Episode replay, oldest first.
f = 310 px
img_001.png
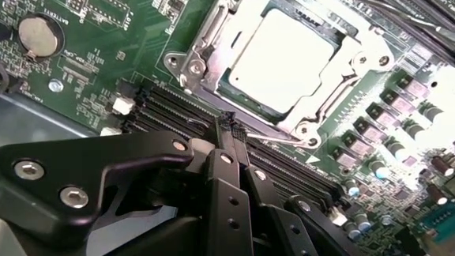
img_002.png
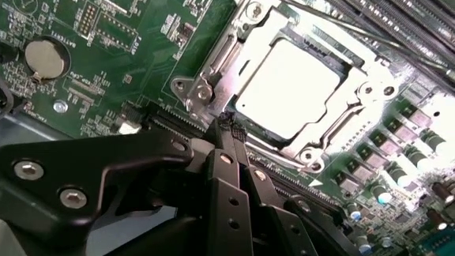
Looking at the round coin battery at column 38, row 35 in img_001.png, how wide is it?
2.4 cm
